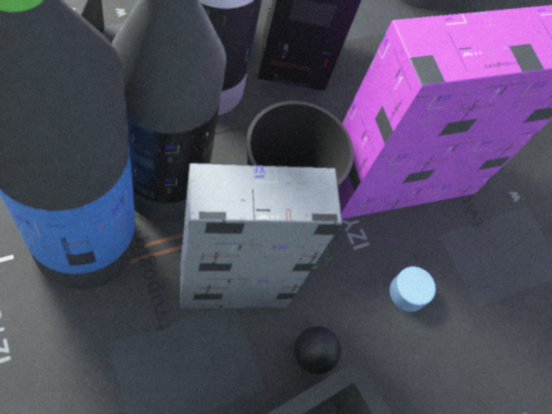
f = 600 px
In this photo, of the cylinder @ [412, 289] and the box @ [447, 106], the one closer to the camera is the box.
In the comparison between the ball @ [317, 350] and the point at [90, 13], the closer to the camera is the ball @ [317, 350].
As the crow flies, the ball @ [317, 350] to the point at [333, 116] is 0.197 meters.
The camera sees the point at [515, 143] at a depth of 0.528 meters.
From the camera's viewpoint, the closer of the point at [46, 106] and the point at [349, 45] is the point at [46, 106].
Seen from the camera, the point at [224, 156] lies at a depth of 0.590 meters.
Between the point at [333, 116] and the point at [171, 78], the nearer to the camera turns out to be the point at [171, 78].
